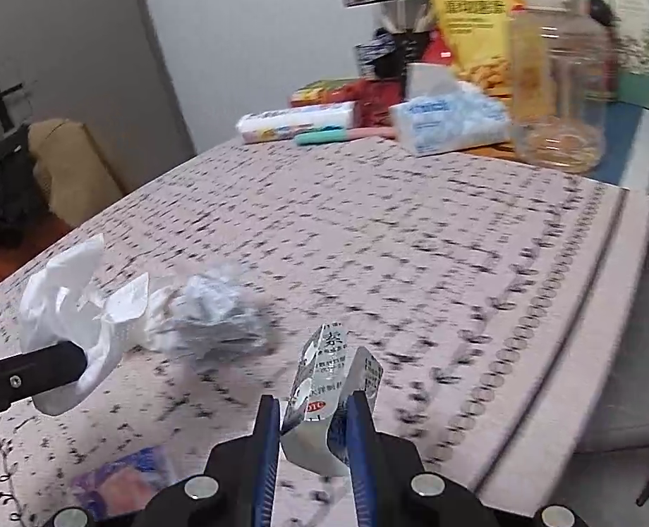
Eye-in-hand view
In this image, the depth of point (316, 226) is roughly 43.2 centimetres.
In this image, the depth of point (515, 487) is roughly 18.3 centimetres.
In this image, the depth of point (489, 275) is roughly 32.0 centimetres.
In this image, the depth of point (181, 371) is roughly 30.0 centimetres.
In this image, the depth of point (91, 210) is roughly 75.0 centimetres.
In this image, the depth of point (445, 504) is roughly 7.1 centimetres.
From the viewpoint of this photo, point (583, 50) is 36.2 centimetres away.
